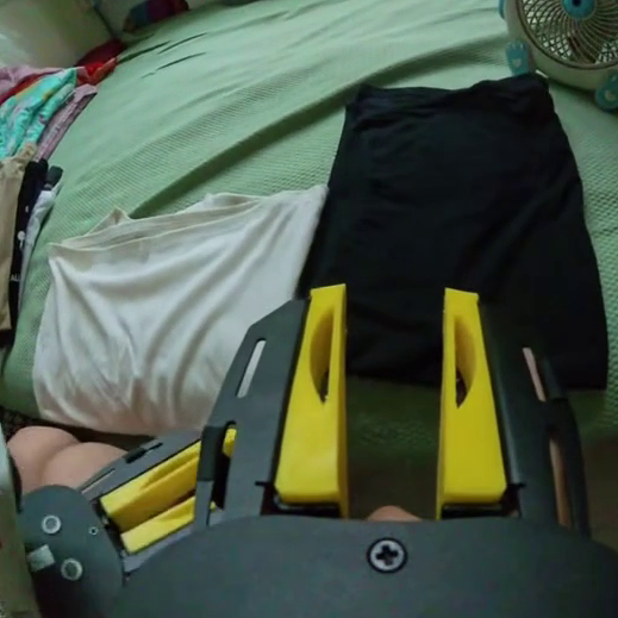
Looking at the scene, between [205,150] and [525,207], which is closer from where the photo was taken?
[525,207]

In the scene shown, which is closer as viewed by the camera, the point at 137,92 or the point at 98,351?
the point at 98,351

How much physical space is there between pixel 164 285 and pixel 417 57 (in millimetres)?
546

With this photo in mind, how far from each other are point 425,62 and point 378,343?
0.507 m

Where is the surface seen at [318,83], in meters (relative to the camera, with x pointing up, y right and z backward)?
(0.414, -0.003, -0.540)

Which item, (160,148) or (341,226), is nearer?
(341,226)

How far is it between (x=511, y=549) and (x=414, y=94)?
529mm

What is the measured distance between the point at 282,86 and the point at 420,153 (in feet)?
1.200

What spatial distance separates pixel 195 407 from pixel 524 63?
2.395ft

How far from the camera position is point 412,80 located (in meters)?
0.462

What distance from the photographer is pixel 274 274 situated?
37.2 centimetres

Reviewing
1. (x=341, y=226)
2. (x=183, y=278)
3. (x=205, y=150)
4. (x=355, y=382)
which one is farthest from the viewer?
(x=205, y=150)

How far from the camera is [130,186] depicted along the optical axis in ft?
1.894

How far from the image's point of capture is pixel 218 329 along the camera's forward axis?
14.52 inches

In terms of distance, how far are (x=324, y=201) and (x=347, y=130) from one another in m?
0.129

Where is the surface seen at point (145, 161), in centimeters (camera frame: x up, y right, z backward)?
(28.0, -33.5, -59.6)

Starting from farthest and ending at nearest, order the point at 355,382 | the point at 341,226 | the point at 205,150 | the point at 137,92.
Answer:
the point at 137,92, the point at 205,150, the point at 341,226, the point at 355,382

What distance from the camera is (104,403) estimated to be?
16.62 inches

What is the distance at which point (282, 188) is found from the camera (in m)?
0.434

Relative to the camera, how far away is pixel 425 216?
33.8 cm

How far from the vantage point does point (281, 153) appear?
18.42 inches

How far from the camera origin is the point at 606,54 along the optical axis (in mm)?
279

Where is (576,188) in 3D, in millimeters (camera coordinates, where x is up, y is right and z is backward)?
(146, 308, -289)
